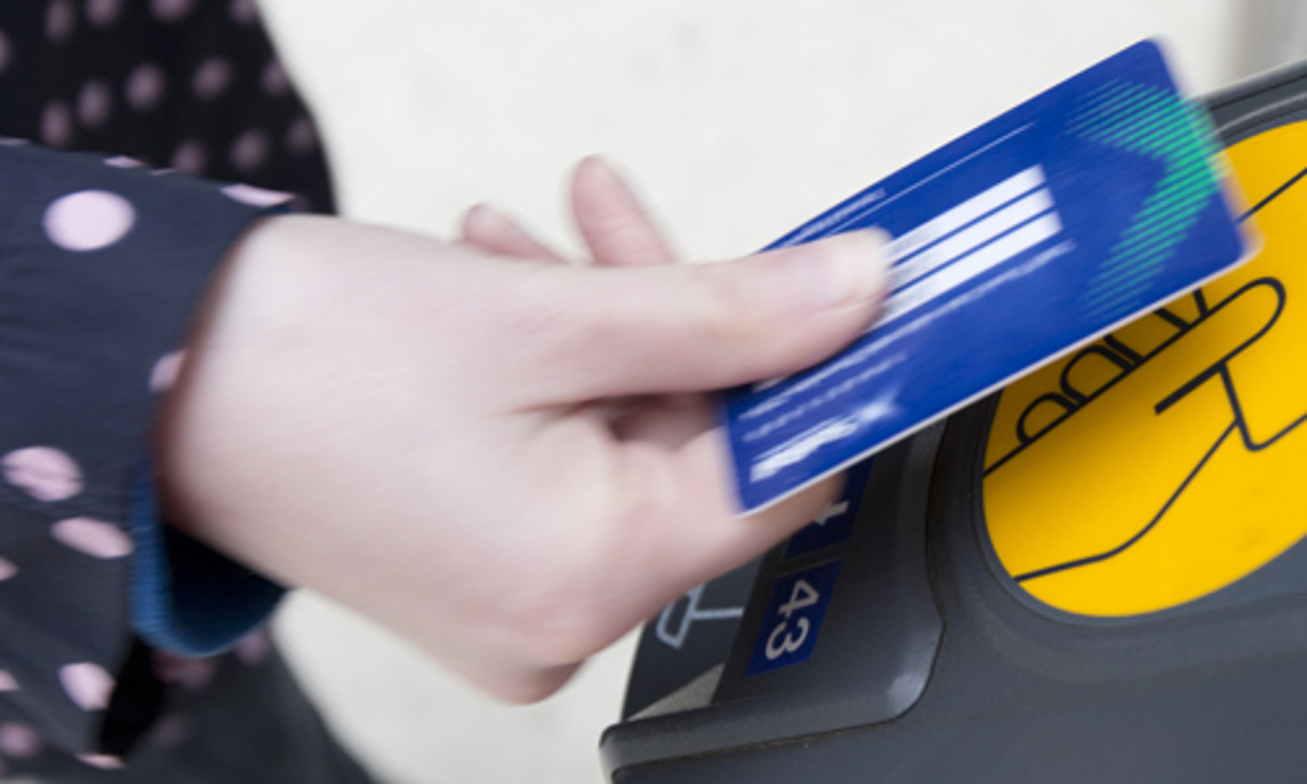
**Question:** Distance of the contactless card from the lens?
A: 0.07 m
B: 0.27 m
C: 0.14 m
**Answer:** B

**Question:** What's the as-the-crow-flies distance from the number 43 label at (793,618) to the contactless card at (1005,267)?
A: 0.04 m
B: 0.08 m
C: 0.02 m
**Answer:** B

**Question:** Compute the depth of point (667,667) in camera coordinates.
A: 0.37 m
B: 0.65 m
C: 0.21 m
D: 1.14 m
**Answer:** A

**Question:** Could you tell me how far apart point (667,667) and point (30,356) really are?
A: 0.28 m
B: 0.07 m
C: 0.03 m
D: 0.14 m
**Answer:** D

